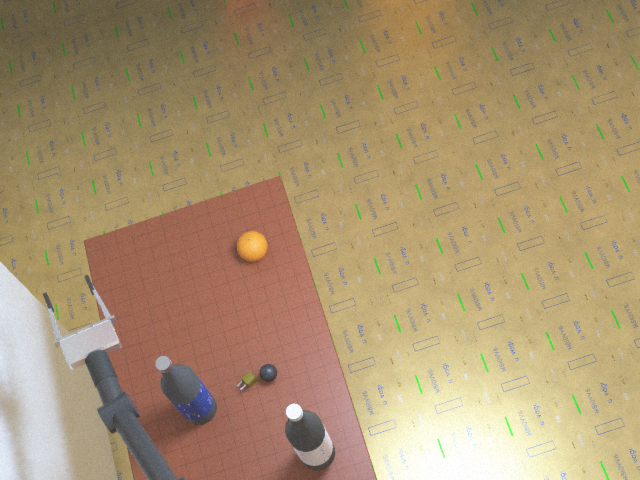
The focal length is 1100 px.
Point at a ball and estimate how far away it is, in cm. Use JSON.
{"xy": [268, 372], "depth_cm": 241.1}
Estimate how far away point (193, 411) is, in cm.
233.8
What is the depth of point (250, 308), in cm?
252.8
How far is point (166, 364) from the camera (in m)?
2.17
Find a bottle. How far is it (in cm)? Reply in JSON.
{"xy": [309, 438], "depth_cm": 216.0}
